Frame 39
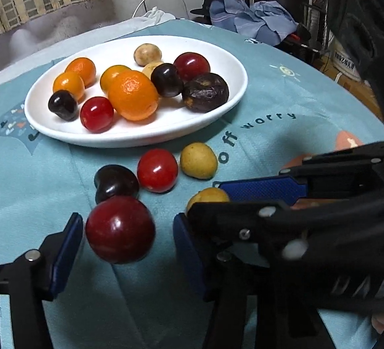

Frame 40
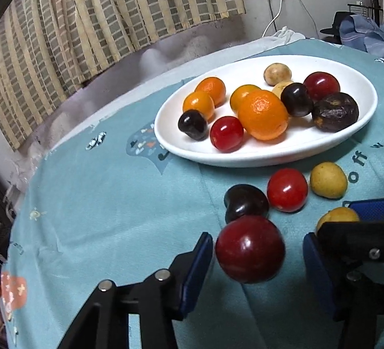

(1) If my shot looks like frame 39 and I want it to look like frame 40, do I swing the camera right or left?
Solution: Left
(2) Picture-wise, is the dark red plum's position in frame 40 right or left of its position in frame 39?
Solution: Right
